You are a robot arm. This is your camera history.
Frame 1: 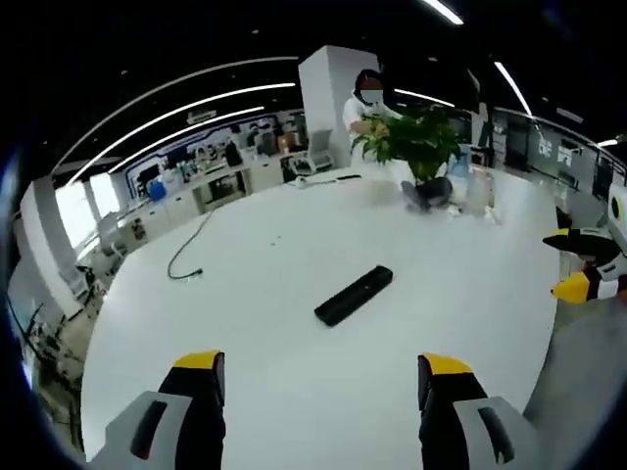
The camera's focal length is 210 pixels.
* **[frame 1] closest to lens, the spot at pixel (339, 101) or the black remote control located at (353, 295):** The black remote control located at (353, 295)
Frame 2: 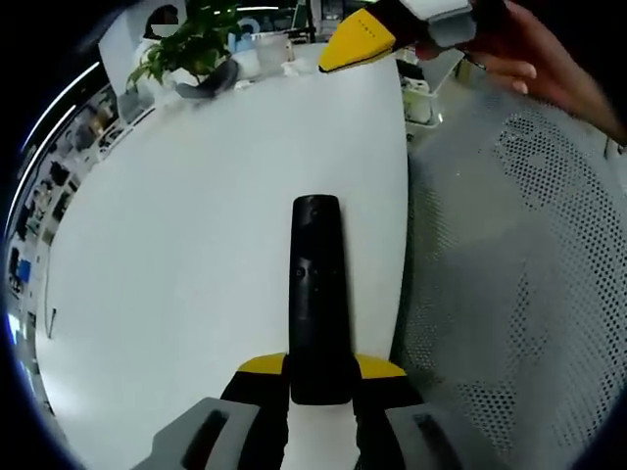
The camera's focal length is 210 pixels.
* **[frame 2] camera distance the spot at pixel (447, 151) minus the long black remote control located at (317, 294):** 4 centimetres
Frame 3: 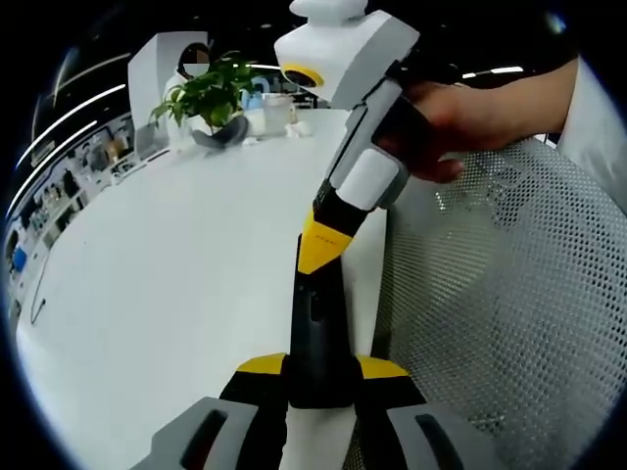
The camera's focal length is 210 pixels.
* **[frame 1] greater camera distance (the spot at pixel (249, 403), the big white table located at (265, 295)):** The big white table located at (265, 295)
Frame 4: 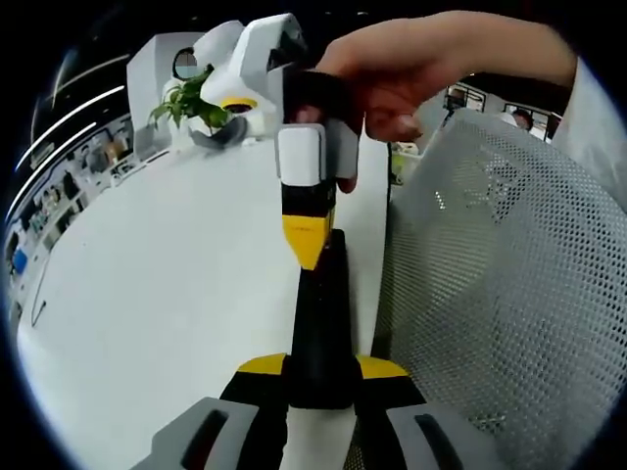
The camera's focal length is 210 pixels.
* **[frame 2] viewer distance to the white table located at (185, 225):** 18 centimetres
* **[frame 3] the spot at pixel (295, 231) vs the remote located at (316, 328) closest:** The remote located at (316, 328)
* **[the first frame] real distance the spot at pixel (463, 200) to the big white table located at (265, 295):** 62 centimetres
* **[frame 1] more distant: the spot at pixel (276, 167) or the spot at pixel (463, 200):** The spot at pixel (276, 167)
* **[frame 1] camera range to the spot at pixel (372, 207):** 62 centimetres
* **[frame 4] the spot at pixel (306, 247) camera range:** 13 centimetres
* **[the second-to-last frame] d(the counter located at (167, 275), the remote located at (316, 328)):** 17 centimetres
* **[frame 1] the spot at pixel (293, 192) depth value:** 88 centimetres
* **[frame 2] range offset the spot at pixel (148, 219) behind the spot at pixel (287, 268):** 3 centimetres
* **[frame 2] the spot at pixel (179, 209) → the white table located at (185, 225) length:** 3 centimetres
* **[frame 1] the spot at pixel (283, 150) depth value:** 271 centimetres
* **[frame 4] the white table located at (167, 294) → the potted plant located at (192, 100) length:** 59 centimetres
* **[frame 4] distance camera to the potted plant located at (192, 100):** 39 centimetres
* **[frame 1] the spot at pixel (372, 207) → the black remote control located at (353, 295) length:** 38 centimetres
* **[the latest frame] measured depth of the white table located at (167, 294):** 16 centimetres
